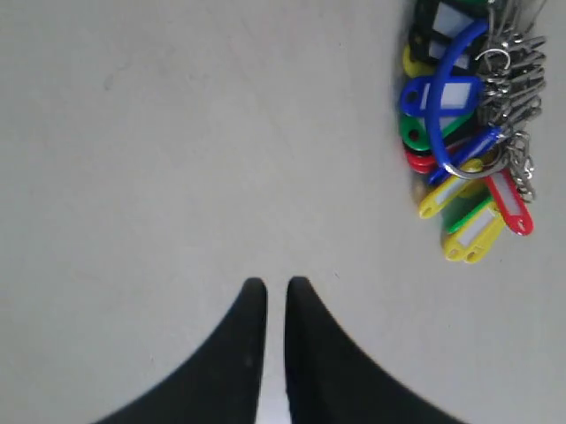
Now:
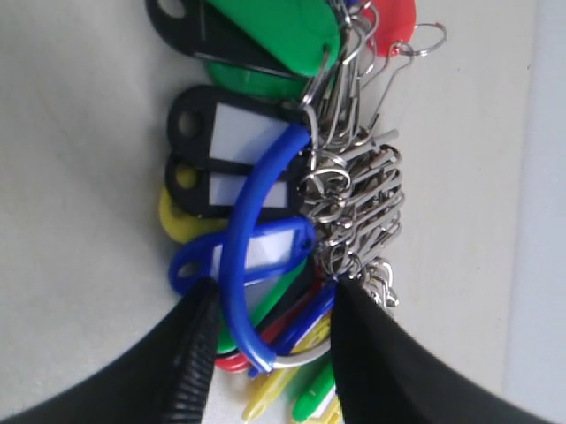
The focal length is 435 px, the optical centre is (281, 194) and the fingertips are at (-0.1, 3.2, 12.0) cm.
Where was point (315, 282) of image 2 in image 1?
[476, 128]
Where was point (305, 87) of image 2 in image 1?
out of view
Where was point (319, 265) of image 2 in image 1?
[481, 118]
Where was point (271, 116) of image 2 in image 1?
[466, 13]
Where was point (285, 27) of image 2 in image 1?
out of view
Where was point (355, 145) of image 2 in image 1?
[515, 42]
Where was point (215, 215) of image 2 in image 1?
[430, 63]
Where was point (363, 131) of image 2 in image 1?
[520, 34]
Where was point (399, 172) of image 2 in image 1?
[542, 68]
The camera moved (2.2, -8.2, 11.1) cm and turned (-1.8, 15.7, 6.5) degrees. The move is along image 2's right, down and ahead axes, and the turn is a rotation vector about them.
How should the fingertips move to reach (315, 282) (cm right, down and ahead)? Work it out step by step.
In image 1: (476, 128)
Lens distortion: small
With the camera's turn undone = (476, 128) rotated by (1.8, -15.7, -6.5) degrees = (338, 106)
Parallax in y = 106 - 282 = -176 px
Pixels from centre = 106 - 194 = -88 px
Depth = (focal length * move down - pixels from centre * move ahead) / parallax = (435 * (-8.2) - (-88) * 11.1) / (-176) = (-3567 - (-976.8)) / (-176) = -2590.2 / (-176) = 14.7 cm
Right of the camera = (x - centre x) * depth / focal length = (315 - 281) * 14.7 / 435 = 1.1 cm
Down from the camera = (y - centre y) * depth / focal length = (282 - 194) * 14.7 / 435 = 3.0 cm
From the fingertips = (right, down, depth) - fingertips = (1.1, 3.0, 14.7) - (-0.1, 3.2, 12.0) = (1.2, -0.2, 2.7) cm
Is that point where the fingertips would close? no
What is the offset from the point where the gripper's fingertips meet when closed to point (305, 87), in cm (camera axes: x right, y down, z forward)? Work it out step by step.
In image 1: out of view, so can't triangulate
Depth ≈ 12.1 cm
Right of the camera = (x - centre x) * depth / focal length = (305 - 281) * 12.1 / 435 = 0.7 cm
Down from the camera = (y - centre y) * depth / focal length = (87 - 194) * 12.1 / 435 = -3.0 cm
From the fingertips = (right, down, depth) - fingertips = (0.7, -3.0, 12.1) - (-0.1, 3.2, 12.0) = (0.8, -6.2, 0.1) cm
Is that point where the fingertips would close? no
